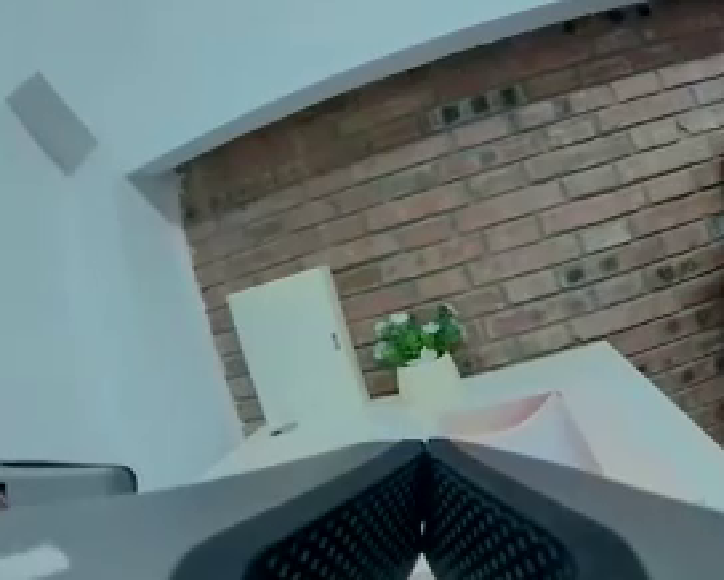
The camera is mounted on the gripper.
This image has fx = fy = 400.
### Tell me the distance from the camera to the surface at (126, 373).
82.8 cm

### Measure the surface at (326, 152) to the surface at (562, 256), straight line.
57.9 cm

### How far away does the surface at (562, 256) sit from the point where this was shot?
76.7 cm

